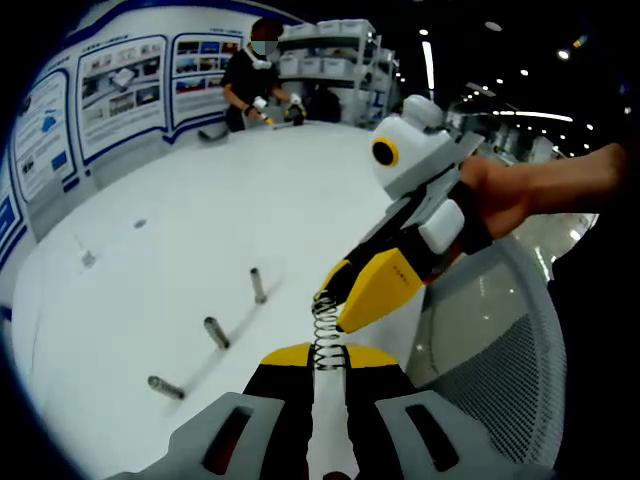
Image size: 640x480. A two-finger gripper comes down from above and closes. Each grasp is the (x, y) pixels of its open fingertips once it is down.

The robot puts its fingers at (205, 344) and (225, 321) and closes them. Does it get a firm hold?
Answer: Yes

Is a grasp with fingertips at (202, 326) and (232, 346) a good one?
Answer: Yes

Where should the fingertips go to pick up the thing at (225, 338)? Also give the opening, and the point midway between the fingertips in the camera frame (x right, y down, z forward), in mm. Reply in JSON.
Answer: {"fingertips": [[200, 321], [237, 348]], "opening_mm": 59, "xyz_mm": [-116, 98, 197]}

